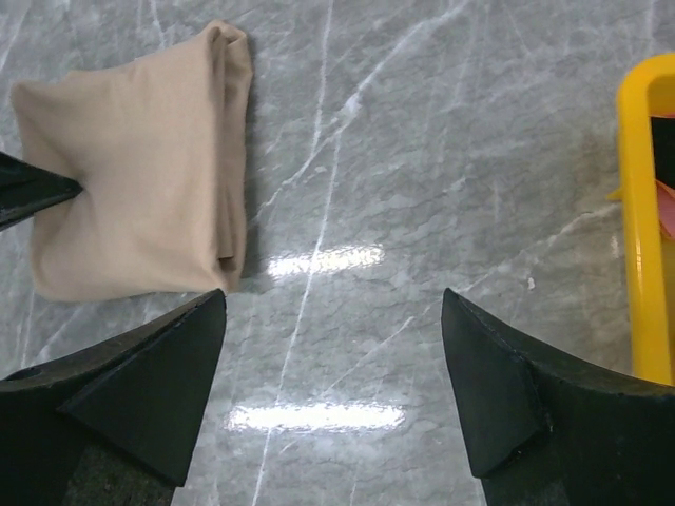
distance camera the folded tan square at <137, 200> About 34.4 cm.
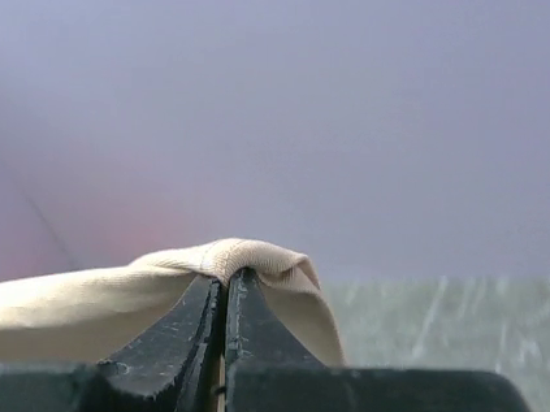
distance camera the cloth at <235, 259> About 14.3 cm.
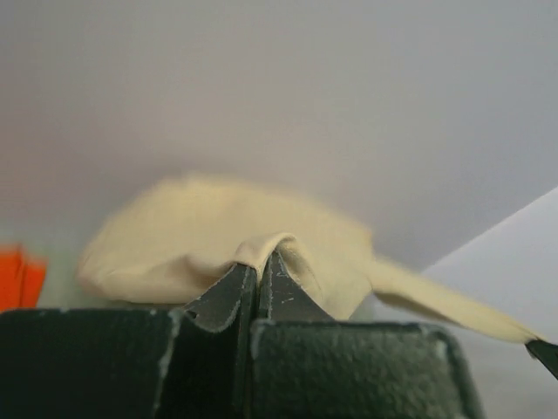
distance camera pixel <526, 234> About 80.0 cm.
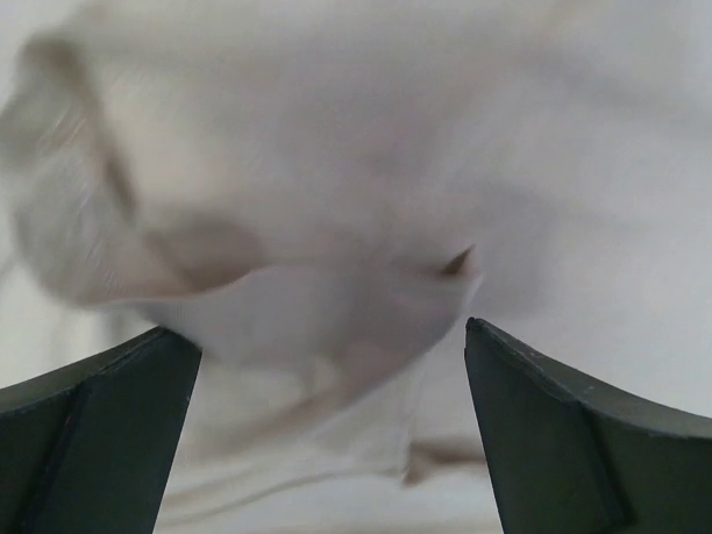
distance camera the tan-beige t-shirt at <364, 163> About 14.7 cm.
